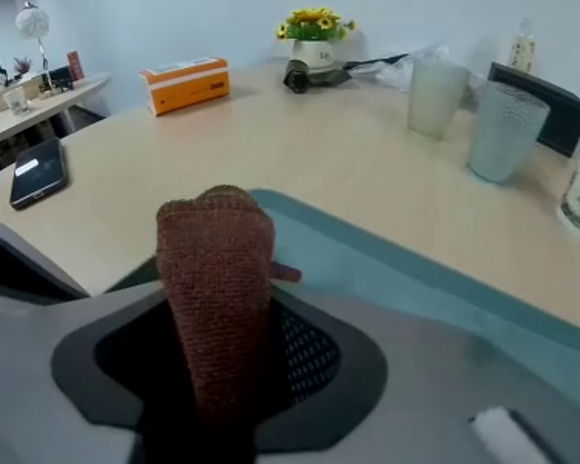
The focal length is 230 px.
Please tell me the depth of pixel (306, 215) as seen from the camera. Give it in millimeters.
196 millimeters or so.
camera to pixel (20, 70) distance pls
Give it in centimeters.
Roughly 87.4 centimeters.
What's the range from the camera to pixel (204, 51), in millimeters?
That's 787 millimeters.
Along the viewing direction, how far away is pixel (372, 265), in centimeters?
16.7 centimeters or so.
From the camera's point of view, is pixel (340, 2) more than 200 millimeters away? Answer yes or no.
yes
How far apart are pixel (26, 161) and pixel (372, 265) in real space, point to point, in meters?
Around 0.443 meters, point to point.
